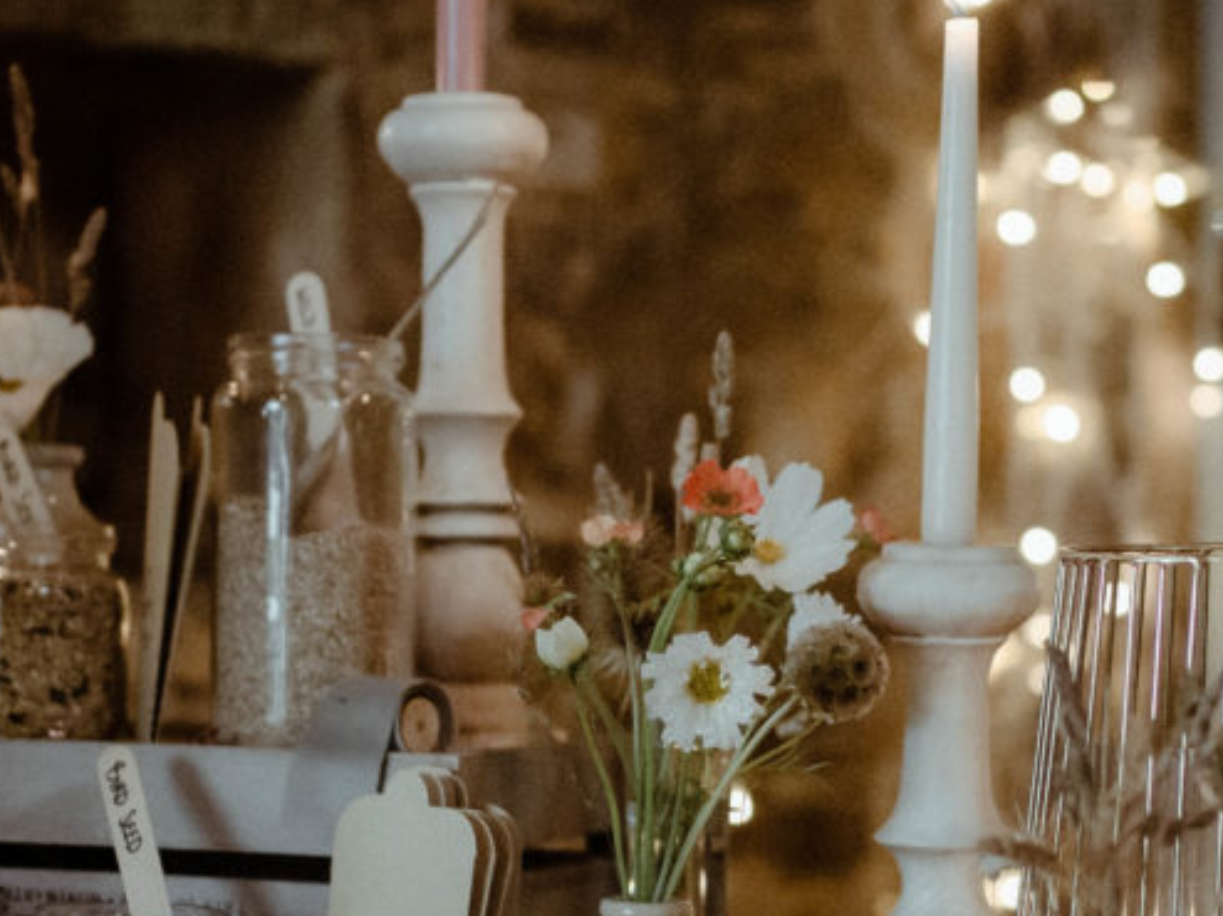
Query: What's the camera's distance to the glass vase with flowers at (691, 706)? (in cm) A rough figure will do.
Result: around 159 cm
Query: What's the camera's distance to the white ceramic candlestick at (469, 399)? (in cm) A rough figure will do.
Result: around 179 cm
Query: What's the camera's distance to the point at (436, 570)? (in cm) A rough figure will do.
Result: around 178 cm
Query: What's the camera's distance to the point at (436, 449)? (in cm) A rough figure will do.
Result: around 179 cm
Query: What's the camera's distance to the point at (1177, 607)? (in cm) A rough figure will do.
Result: around 159 cm
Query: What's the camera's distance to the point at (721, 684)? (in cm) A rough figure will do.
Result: around 159 cm
